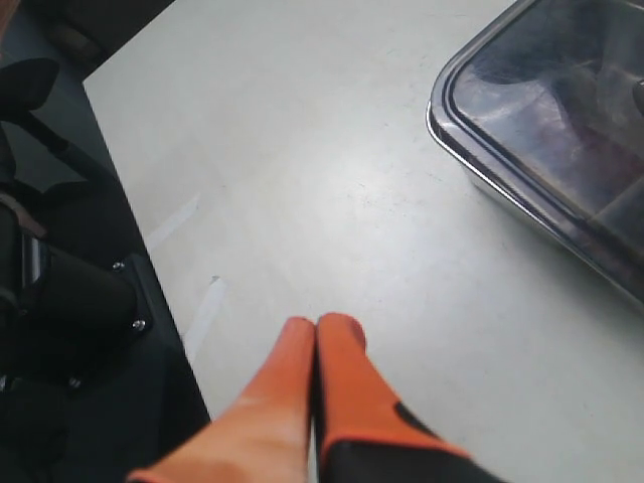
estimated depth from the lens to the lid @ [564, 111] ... 257 millimeters
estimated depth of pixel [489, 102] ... 276 millimeters
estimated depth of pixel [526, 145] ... 256 millimeters
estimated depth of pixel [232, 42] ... 601 millimeters
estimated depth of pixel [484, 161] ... 265 millimeters
